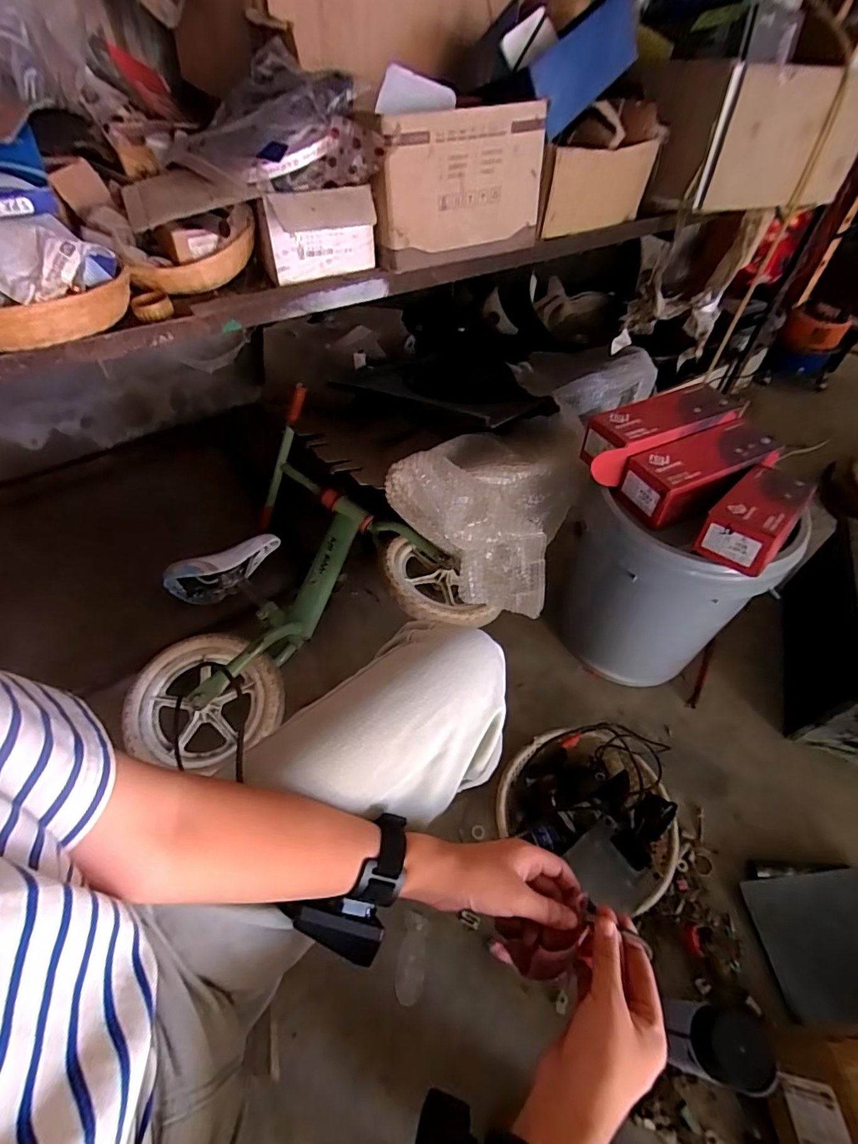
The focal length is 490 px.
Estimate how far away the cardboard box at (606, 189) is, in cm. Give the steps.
Opposite edges: (538, 238), (658, 140)
True size ≈ 25.0 cm
Size in the image = √((658 − 538)² + (238 − 140)²) = 155 px
Distance from the camera = focal length × true size ÷ size in the image = 490 × 25.0 ÷ 155 = 79.0 cm
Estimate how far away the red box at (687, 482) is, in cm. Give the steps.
Opposite edges: (622, 502), (775, 442)
True size ≈ 24.5 cm
Size in the image = √((775 − 622)² + (502 − 442)²) = 164 px
Distance from the camera = focal length × true size ÷ size in the image = 490 × 24.5 ÷ 164 = 73.2 cm
